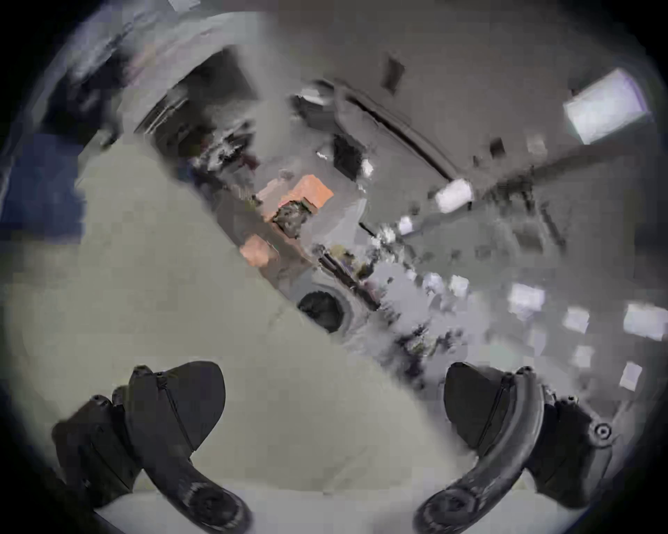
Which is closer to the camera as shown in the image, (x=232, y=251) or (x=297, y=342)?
(x=297, y=342)

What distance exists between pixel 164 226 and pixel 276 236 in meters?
0.799

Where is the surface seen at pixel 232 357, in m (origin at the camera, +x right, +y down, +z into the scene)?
(-0.216, 0.192, 0.358)

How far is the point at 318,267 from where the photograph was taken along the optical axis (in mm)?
1420

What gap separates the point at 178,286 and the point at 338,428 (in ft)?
1.653

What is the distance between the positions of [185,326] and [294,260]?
3.722 ft

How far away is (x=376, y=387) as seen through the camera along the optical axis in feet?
2.199

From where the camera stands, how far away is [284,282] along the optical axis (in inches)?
57.12

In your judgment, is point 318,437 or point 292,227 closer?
point 318,437

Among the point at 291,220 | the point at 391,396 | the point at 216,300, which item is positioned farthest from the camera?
the point at 291,220

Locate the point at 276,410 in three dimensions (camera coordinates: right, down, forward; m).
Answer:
(-0.112, 0.279, 0.310)

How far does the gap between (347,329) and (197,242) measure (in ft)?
3.807

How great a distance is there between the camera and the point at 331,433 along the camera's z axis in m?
0.328

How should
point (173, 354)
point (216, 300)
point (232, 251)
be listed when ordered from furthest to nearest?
point (232, 251), point (216, 300), point (173, 354)

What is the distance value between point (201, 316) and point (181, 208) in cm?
66.4

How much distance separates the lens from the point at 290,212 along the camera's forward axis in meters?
1.390

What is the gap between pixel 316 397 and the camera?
41.8cm

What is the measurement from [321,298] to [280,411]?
1.149 meters

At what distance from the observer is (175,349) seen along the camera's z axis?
259 millimetres

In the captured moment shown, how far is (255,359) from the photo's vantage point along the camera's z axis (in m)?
0.402

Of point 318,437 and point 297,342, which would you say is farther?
point 297,342

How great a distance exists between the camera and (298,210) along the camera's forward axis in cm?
141.7

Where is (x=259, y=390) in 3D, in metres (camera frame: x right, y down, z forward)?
(-0.150, 0.247, 0.329)
